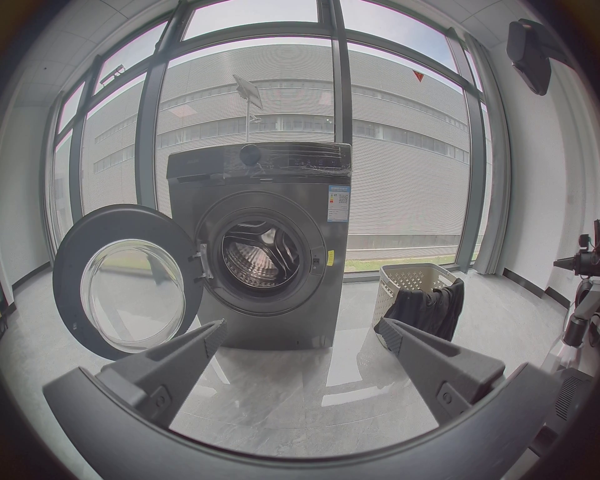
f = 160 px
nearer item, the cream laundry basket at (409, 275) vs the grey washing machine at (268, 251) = the grey washing machine
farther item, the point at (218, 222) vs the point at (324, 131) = the point at (324, 131)
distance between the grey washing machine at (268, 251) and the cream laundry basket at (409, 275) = 74.3cm
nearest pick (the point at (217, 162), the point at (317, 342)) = the point at (217, 162)
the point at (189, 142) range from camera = 93.8cm
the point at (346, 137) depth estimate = 85.7cm
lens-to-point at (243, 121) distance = 92.6cm
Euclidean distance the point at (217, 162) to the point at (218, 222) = 18.1cm
